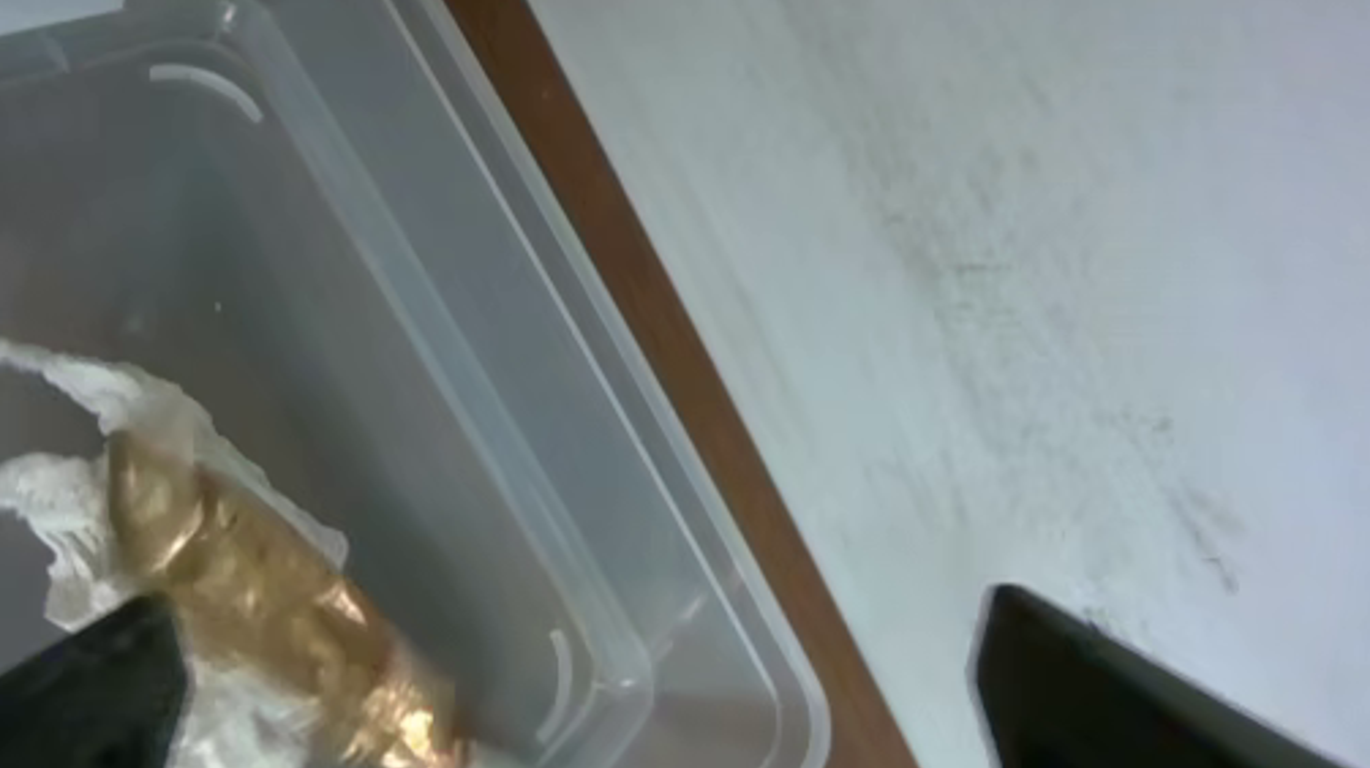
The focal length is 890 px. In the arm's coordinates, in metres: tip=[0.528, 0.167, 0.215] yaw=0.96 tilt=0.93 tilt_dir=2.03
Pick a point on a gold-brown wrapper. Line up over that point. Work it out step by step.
Gold-brown wrapper: pixel (273, 614)
Where the gripper would land: (243, 626)
Error right in the picture ≈ 0.007 m
Error up in the picture ≈ 0.002 m
Picture right, in the arm's axes = (cos(yaw), sin(yaw)) = (cos(0.96), sin(0.96)) = (0.574, 0.819)
Picture up, in the arm's axes = (-sin(yaw), cos(yaw)) = (-0.819, 0.574)
Move = error right * picture right + error up * picture up = 0.007 * (0.574, 0.819) + 0.002 * (-0.819, 0.574) = (0.002, 0.007) m
Target = tip + move = (0.528, 0.167) + (0.002, 0.007) = (0.530, 0.174) m
Length of the move = sqrt(0.002^2 + 0.007^2) = 0.007 m
Lined up already (within 0.02 m)? 0.007 < 0.02, so yes
